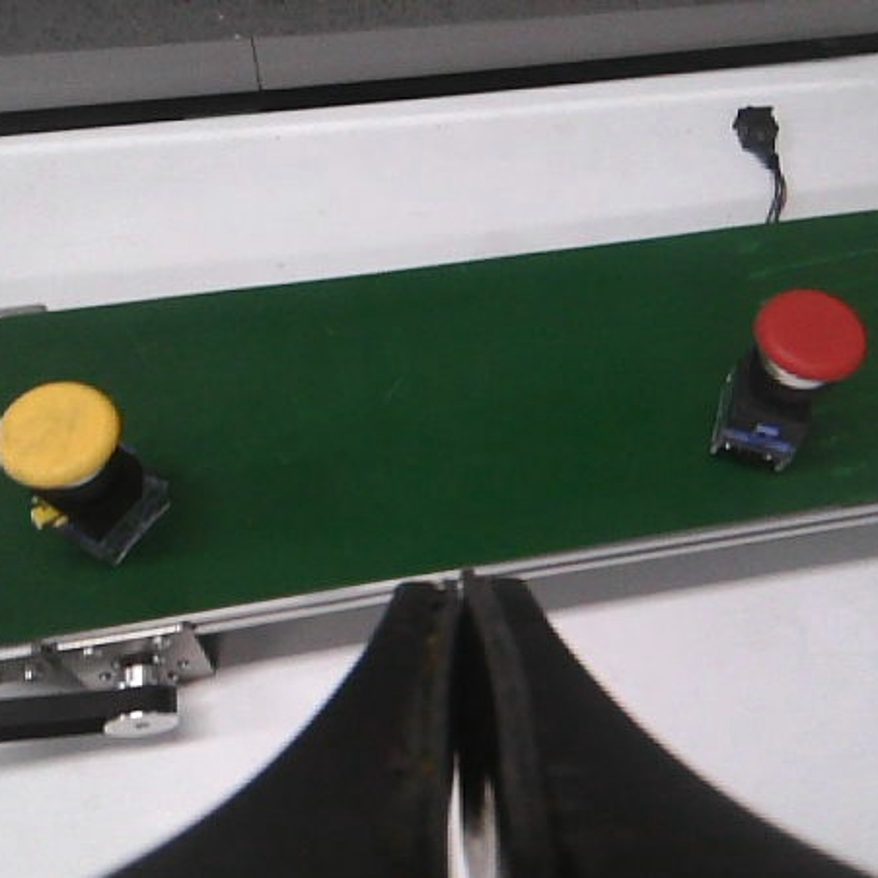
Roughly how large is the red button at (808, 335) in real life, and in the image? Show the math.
Actual span ≈ 3.8 cm
Opposite edges: (756, 335), (865, 335)
Span in the image = 865 - 756 = 109 px
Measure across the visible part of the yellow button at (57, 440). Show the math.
Actual span ≈ 3.6 cm
Opposite edges: (57, 382), (57, 487)
Span in the image = 487 - 382 = 105 px
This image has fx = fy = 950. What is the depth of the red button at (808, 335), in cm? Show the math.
Depth = focal length * actual span / span in the image = 950 * 3.8 / 109 = 33.1 cm
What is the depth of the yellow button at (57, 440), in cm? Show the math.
Depth = focal length * actual span / span in the image = 950 * 3.6 / 105 = 32.6 cm
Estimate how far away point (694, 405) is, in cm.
40.0
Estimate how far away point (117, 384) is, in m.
0.396
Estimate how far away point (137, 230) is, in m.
0.522
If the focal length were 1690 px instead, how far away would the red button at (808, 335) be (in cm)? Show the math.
Depth = focal length * actual span / span in the image = 1690 * 3.8 / 109 = 58.9 cm
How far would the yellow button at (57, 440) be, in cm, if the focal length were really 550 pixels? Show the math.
Depth = focal length * actual span / span in the image = 550 * 3.6 / 105 = 18.9 cm
